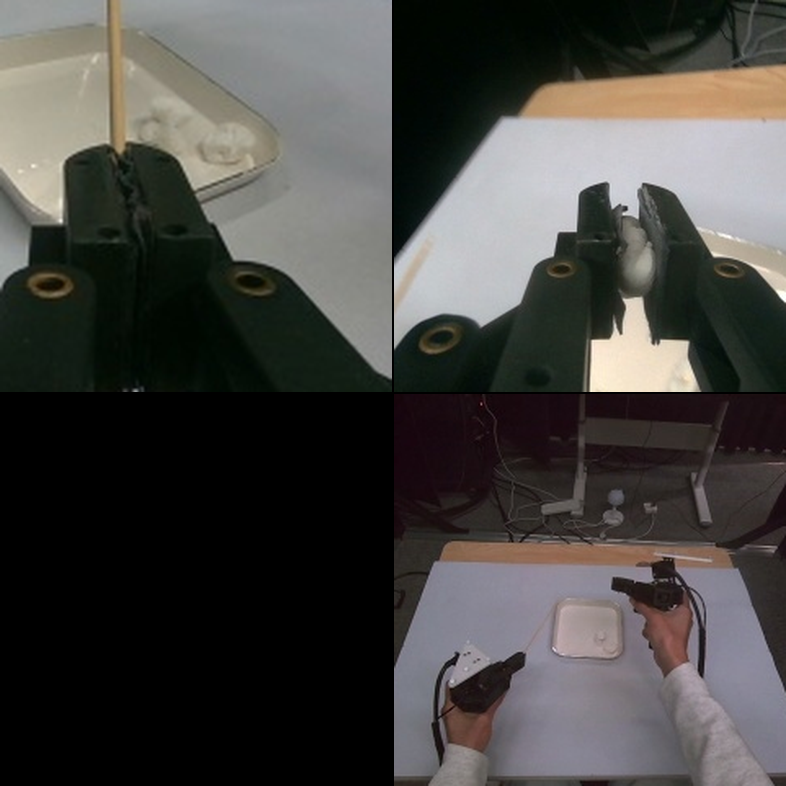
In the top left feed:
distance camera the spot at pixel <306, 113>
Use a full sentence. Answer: Along the camera's viewing axis, the spot at pixel <306, 113> is 37.6 centimetres out.
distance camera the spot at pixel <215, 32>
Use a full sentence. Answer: Along the camera's viewing axis, the spot at pixel <215, 32> is 43.3 centimetres out.
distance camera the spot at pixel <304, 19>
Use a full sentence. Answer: Along the camera's viewing axis, the spot at pixel <304, 19> is 49.5 centimetres out.
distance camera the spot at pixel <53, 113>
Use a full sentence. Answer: Along the camera's viewing axis, the spot at pixel <53, 113> is 29.9 centimetres out.
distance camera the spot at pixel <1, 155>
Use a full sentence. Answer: Along the camera's viewing axis, the spot at pixel <1, 155> is 26.2 centimetres out.
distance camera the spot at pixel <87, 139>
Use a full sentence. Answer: Along the camera's viewing axis, the spot at pixel <87, 139> is 29.1 centimetres out.
